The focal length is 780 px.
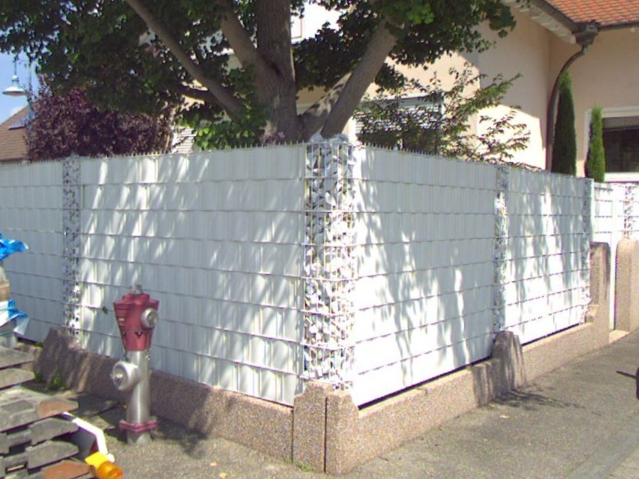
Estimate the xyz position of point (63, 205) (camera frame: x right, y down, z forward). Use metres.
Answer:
(-2.24, -0.29, 6.60)

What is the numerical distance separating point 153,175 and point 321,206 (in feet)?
5.48

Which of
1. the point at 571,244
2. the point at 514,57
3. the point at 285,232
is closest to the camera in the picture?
the point at 285,232

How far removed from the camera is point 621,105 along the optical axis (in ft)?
54.5

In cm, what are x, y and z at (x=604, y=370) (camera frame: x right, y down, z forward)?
(274, 123, 824)

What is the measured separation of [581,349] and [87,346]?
5412 mm

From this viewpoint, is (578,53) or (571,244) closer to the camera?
(571,244)

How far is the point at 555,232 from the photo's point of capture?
8.55 meters

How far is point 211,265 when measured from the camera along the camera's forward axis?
5.50 metres

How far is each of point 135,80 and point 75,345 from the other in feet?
10.2

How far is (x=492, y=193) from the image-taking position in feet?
23.1

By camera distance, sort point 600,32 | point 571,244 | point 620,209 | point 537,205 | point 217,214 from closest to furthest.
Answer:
point 217,214, point 537,205, point 571,244, point 620,209, point 600,32

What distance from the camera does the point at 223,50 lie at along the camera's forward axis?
6749mm

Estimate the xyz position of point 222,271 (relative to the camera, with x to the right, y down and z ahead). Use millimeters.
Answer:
(-684, 217, 5432)

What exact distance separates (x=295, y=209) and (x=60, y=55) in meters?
3.87

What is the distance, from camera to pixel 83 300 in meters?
6.51

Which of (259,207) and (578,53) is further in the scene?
(578,53)

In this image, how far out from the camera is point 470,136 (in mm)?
13976

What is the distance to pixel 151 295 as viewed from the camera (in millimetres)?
5929

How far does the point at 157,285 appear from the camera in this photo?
5888 mm

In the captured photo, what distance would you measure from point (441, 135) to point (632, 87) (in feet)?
20.4

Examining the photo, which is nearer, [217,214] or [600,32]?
[217,214]

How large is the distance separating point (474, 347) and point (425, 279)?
1123 millimetres
